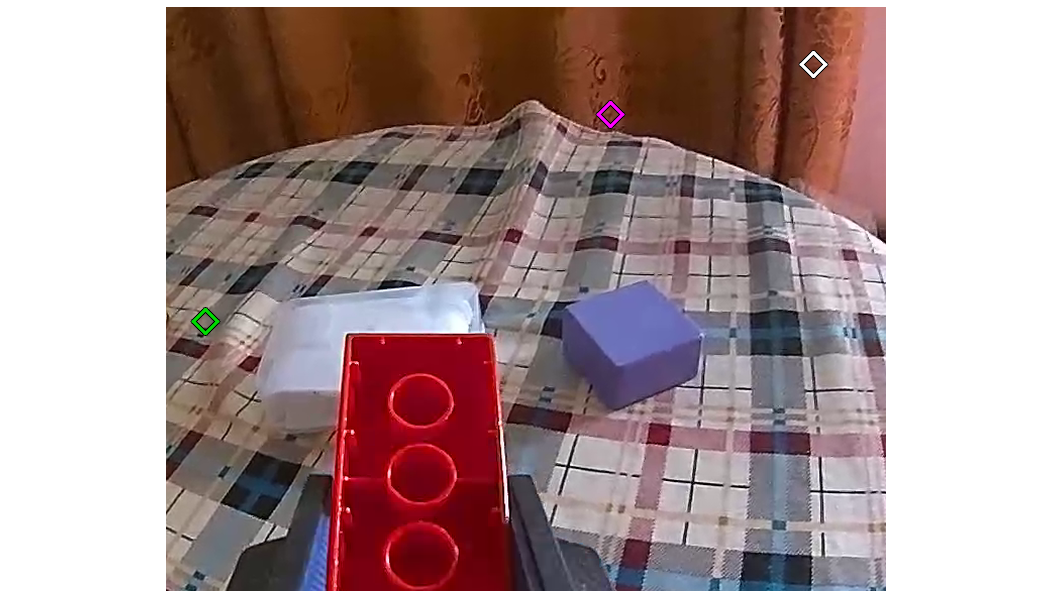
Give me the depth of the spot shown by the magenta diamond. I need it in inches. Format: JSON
{"estimate_in": 25.0}
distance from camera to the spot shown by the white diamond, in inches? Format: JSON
{"estimate_in": 19.9}
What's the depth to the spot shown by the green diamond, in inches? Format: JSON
{"estimate_in": 10.6}
